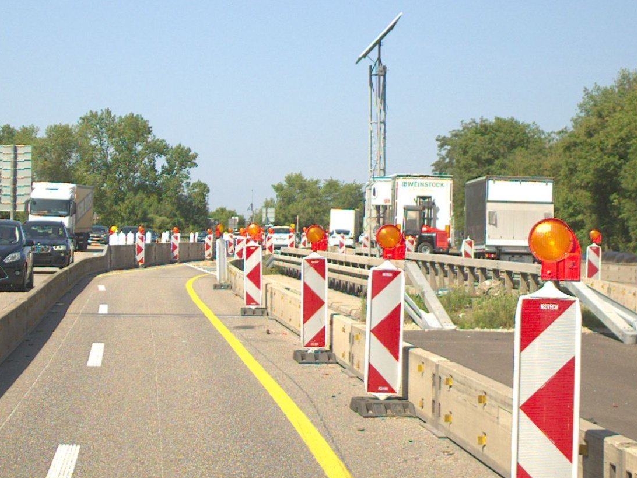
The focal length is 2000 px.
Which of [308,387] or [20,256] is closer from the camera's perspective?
[308,387]

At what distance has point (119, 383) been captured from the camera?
18997 millimetres

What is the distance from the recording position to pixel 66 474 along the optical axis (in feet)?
39.5

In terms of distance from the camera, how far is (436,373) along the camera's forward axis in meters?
16.1

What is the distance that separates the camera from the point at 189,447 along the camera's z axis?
13.7 meters

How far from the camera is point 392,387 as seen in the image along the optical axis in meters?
16.5

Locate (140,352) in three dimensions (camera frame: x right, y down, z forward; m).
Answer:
(-2.09, 1.32, 23.37)

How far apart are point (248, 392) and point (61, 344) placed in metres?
6.96

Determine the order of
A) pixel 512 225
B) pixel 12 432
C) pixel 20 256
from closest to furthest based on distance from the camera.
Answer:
pixel 12 432 < pixel 20 256 < pixel 512 225

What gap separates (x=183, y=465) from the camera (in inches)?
498

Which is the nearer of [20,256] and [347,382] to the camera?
[347,382]

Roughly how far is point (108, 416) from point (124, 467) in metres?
3.37

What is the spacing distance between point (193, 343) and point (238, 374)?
5117 millimetres

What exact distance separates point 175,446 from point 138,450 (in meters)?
0.41

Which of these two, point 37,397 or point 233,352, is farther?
point 233,352

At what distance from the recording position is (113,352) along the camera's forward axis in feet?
76.6

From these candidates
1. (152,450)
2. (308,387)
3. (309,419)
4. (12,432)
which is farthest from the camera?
(308,387)

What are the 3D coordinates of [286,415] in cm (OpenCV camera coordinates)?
(-26, 141, 1612)

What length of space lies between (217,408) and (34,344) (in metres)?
8.14

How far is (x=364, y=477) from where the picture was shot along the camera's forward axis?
39.8 feet

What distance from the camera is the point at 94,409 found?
640 inches

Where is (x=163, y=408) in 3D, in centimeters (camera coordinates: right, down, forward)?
(-128, 139, 1643)

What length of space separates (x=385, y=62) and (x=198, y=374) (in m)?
30.8
